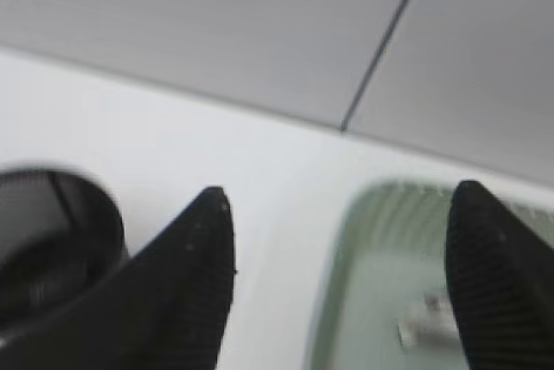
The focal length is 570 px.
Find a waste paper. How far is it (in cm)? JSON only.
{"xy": [430, 323], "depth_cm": 33.7}
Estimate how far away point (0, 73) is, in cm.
37.1
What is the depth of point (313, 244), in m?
0.358
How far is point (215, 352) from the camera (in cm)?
10.9
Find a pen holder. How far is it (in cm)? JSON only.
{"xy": [40, 241], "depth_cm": 30.5}
